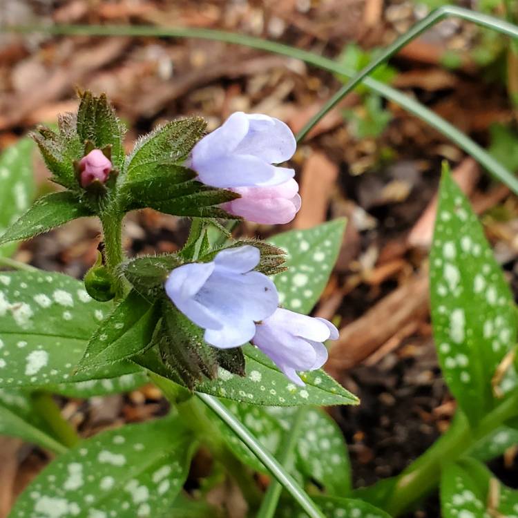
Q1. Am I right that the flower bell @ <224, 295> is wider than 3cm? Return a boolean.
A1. false

